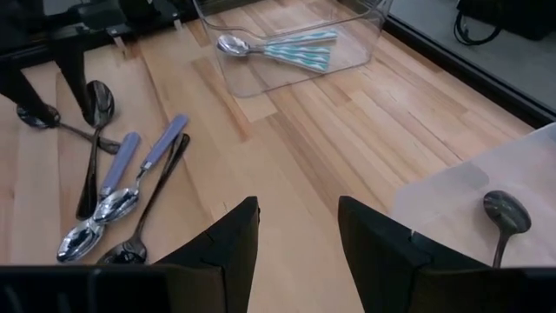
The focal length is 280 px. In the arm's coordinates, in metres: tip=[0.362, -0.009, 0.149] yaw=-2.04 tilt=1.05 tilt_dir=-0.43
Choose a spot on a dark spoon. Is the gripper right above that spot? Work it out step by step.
Dark spoon: at (503, 216)
Going straight down, the gripper lands at: (301, 304)
Error right in the picture ≈ 0.192 m
Error up in the picture ≈ 0.067 m
Picture right, in the arm's axes = (cos(yaw), sin(yaw)) = (cos(-2.04), sin(-2.04)) = (-0.452, -0.892)
Picture up, in the arm's axes = (-sin(yaw), cos(yaw)) = (0.892, -0.452)
Move = error right · picture right + error up · picture up = 0.192 · (-0.452, -0.892) + 0.067 · (0.892, -0.452) = (-0.027, -0.202) m
Goal = tip + move = (0.362, -0.009) + (-0.027, -0.202) = (0.335, -0.211) m
Distance to move = √((-0.027)² + (-0.202)²) = 0.204 m
Lined up (within 0.02 m)? 0.204 ≥ 0.02, so no
